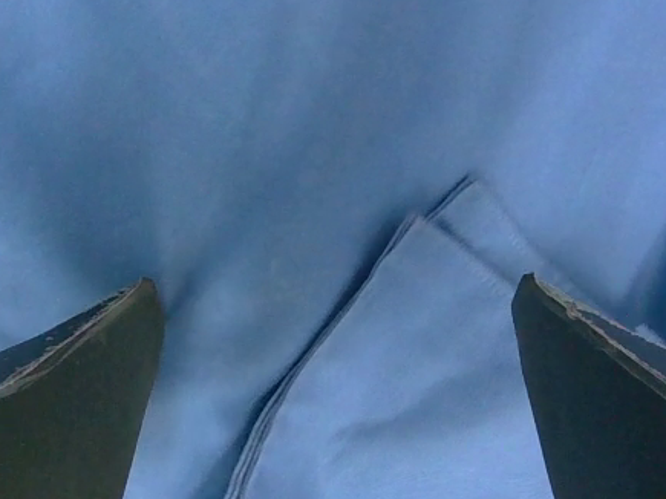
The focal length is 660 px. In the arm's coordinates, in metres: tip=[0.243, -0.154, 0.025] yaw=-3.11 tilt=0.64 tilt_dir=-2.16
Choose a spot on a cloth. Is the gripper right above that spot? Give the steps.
Cloth: pixel (80, 72)
Where the gripper would land: (304, 261)
Gap right in the image ≈ -0.045 m
Gap up in the image ≈ 0.050 m
Image right, in the arm's axes = (cos(yaw), sin(yaw)) = (cos(-3.11), sin(-3.11)) = (-1.000, -0.032)
Image up, in the arm's axes = (-sin(yaw), cos(yaw)) = (0.032, -1.000)
Move = gap right × image right + gap up × image up = -0.045 × (-1.000, -0.032) + 0.050 × (0.032, -1.000) = (0.047, -0.049) m
New position = tip + move = (0.243, -0.154) + (0.047, -0.049) = (0.290, -0.203) m
Length of the move = √(0.047² + (-0.049)²) = 0.068 m
Lined up (within 0.02 m)? 0.068 ≥ 0.02, so no
